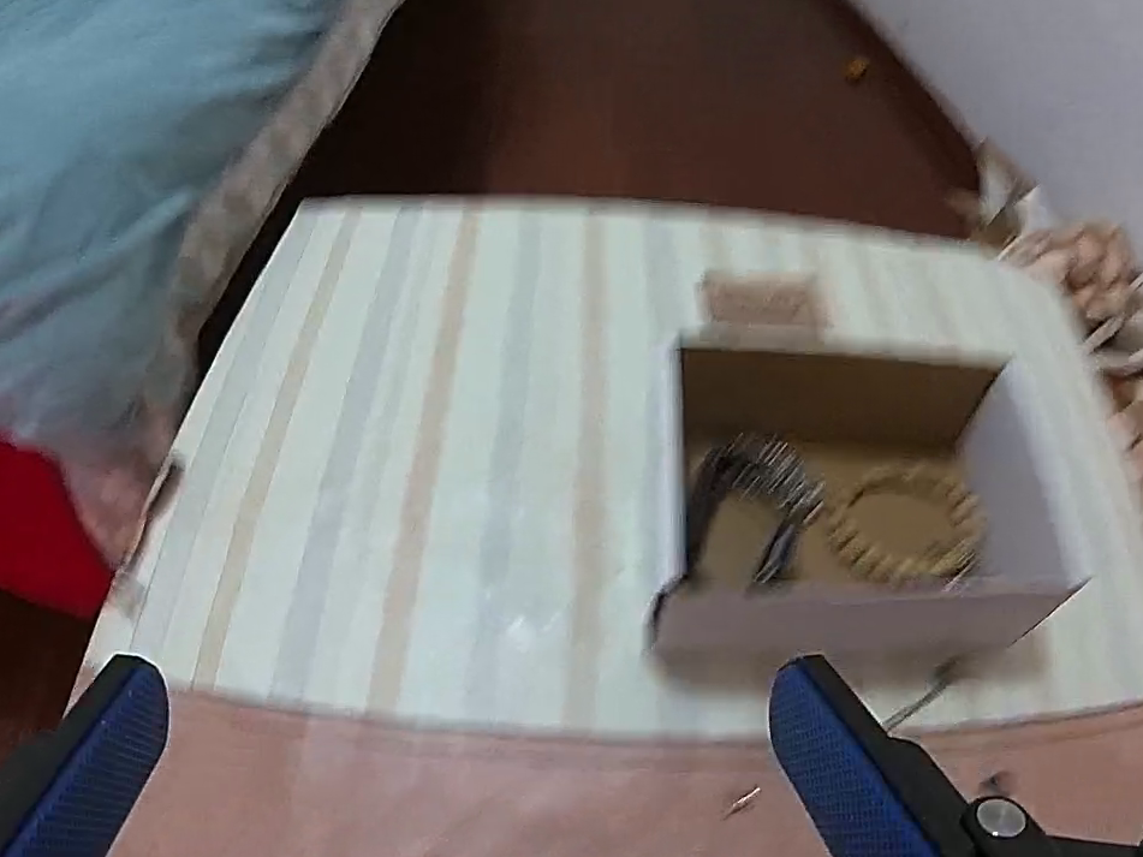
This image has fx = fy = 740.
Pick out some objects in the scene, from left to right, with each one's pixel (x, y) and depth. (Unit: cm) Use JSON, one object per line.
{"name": "black metallic bracelet", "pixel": [767, 469], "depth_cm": 34.5}
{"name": "open cardboard box", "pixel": [846, 414], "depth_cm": 33.1}
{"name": "beaded bracelet", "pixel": [950, 559], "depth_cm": 30.1}

